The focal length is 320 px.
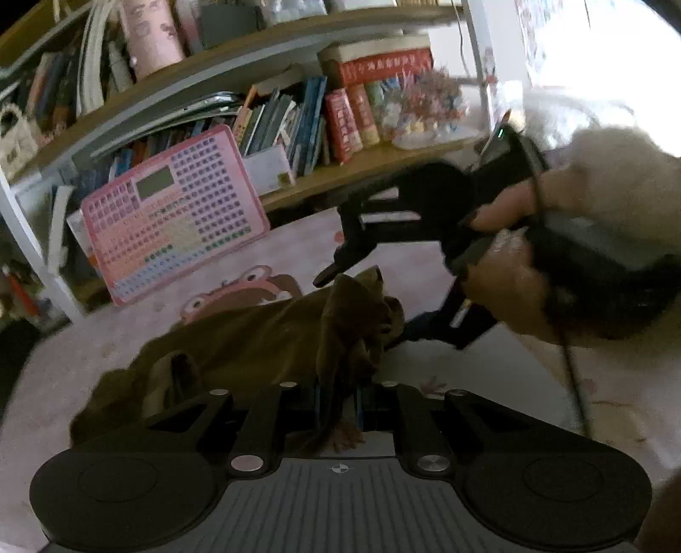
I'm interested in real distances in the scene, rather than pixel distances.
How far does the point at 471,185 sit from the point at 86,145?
27.52 inches

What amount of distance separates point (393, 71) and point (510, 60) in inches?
22.66

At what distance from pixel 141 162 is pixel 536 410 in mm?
666

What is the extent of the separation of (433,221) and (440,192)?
0.063 feet

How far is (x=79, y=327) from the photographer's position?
0.463m

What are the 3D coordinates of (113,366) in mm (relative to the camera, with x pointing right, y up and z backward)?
(-314, -100, -349)

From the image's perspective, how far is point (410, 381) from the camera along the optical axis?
242 mm

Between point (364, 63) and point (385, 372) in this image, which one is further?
point (364, 63)

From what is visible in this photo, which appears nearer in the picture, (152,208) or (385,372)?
(385,372)

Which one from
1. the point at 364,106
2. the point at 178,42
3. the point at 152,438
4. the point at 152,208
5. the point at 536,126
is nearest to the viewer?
the point at 152,438

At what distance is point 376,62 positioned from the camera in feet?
1.626

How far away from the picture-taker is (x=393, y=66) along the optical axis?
510 millimetres

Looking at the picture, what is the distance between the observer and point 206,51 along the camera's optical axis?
0.343 meters

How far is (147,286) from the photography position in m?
0.470

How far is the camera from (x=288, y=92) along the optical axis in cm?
51.5

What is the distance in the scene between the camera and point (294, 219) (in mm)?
560

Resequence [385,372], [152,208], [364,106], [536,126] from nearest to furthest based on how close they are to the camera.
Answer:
[385,372] → [152,208] → [364,106] → [536,126]

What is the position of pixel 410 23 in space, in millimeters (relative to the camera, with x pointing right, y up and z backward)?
(136, 528, -444)

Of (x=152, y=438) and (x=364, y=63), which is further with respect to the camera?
(x=364, y=63)

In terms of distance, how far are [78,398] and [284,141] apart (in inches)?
21.39

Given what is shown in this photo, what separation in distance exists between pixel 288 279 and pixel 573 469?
0.373m

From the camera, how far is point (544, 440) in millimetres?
60

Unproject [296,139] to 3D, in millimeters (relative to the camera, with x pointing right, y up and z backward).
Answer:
(-82, 284, -538)
